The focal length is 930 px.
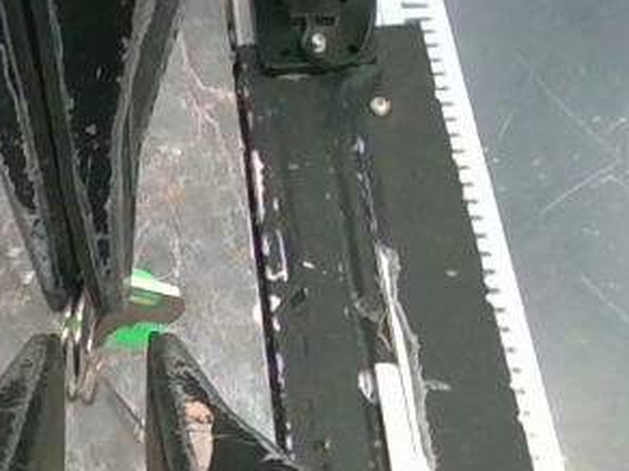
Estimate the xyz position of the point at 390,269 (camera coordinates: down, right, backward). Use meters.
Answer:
(0.018, 0.037, -0.506)

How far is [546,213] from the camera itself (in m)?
0.536

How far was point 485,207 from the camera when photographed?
0.534m

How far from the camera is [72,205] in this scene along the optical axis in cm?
13.7

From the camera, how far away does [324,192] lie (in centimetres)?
52.7

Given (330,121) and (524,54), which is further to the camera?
(524,54)

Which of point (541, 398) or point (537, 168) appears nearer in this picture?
point (541, 398)

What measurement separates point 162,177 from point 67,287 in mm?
376

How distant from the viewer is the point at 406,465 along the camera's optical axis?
0.458 m

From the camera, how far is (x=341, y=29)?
57.2 cm

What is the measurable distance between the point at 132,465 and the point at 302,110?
0.229m

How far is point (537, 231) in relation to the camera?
530 millimetres

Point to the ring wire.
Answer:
(78,358)

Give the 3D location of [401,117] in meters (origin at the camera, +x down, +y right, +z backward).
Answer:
(-0.068, 0.047, -0.555)

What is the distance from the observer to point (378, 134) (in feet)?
1.798

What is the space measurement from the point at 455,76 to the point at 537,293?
5.65 inches

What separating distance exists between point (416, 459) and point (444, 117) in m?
0.202

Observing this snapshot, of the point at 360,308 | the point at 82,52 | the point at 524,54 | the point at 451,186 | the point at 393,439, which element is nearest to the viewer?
the point at 82,52
